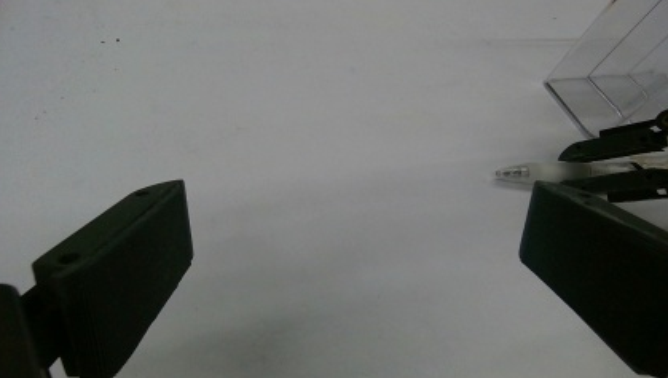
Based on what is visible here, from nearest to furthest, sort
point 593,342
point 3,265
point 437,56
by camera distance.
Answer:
point 3,265, point 593,342, point 437,56

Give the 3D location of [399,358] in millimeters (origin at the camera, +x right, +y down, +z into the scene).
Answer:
(25, 65, 133)

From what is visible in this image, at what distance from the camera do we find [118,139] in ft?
0.542

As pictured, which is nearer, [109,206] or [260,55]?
[109,206]

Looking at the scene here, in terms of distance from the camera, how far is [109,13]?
21.4 centimetres

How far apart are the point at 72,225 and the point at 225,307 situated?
7.2 centimetres

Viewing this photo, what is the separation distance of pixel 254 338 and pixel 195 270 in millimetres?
36

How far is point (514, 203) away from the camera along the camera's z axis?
0.607 feet

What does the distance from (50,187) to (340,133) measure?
0.136 metres

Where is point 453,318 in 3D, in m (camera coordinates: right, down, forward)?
(0.050, 0.055, 0.146)

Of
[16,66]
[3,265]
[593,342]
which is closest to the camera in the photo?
[3,265]

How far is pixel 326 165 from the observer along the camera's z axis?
7.02 inches

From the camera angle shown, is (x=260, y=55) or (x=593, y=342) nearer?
(x=593, y=342)

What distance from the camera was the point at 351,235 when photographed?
0.521ft

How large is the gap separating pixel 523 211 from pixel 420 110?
0.082m

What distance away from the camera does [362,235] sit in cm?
16.0

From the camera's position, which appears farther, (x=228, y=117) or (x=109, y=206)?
(x=228, y=117)

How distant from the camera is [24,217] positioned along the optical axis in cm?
13.8

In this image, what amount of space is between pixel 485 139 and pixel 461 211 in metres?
0.058

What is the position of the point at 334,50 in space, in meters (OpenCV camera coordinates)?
(0.000, -0.093, 0.232)

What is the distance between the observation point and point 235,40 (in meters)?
0.220

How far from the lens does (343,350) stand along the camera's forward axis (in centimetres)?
13.2

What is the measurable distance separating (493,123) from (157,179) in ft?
0.640
